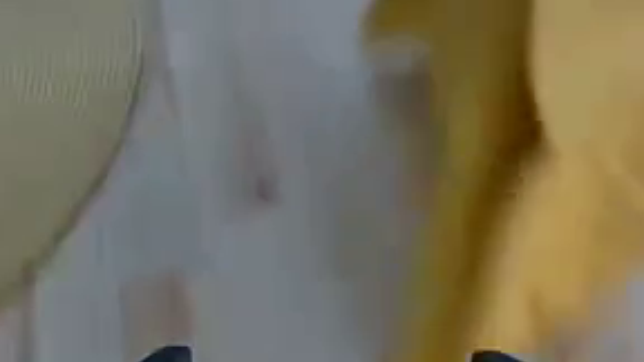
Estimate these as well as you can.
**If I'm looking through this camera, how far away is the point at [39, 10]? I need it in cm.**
46.3cm

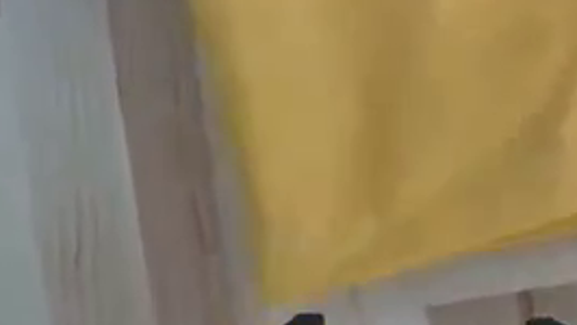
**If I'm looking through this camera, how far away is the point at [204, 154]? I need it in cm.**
21.3cm

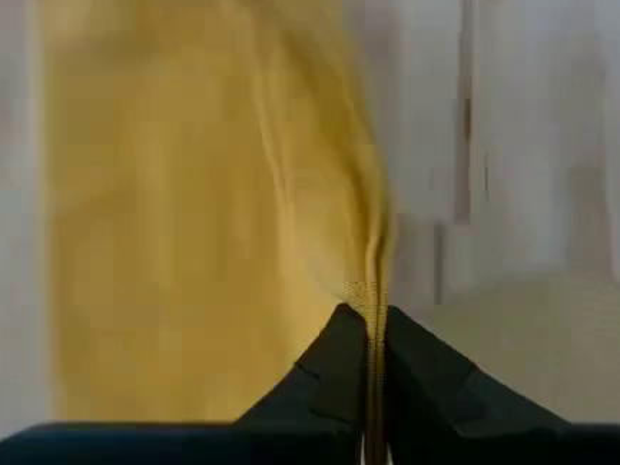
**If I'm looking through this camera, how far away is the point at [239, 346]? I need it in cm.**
19.4cm

